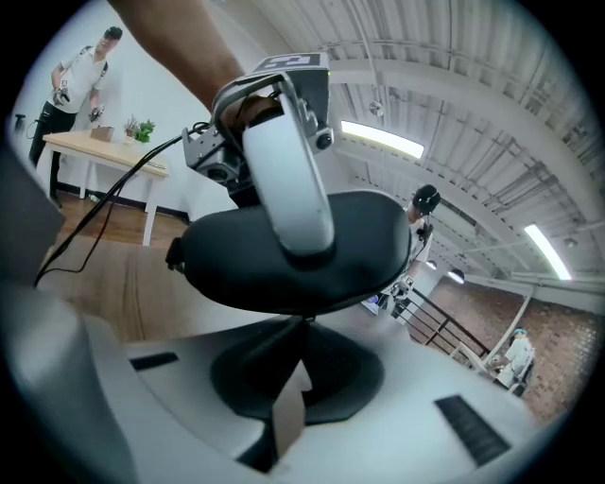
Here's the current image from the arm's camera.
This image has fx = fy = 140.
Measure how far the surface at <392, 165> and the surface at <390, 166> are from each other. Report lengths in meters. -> ~0.04m
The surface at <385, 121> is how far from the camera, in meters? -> ~1.74m
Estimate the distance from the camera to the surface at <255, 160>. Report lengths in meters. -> ~0.09m
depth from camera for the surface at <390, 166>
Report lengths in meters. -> ~2.43m
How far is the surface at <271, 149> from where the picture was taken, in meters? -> ~0.09m
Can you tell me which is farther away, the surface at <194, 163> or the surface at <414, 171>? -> the surface at <414, 171>
